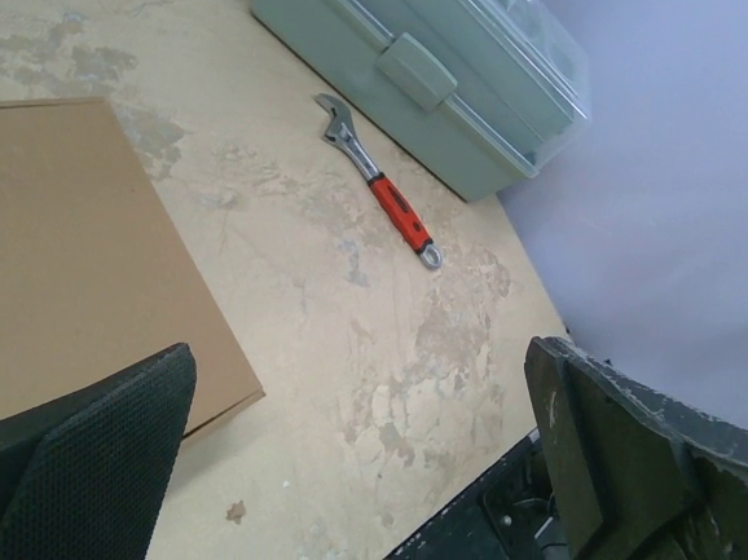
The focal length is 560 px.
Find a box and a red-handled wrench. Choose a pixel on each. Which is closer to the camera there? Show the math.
Box: pixel (22, 282), depth ~ 33.3 cm
Red-handled wrench: pixel (339, 133), depth ~ 67.2 cm
Depths: 33.3 < 67.2
Closer to the camera: box
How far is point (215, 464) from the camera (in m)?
0.421
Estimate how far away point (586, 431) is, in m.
0.107
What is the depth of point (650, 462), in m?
0.082
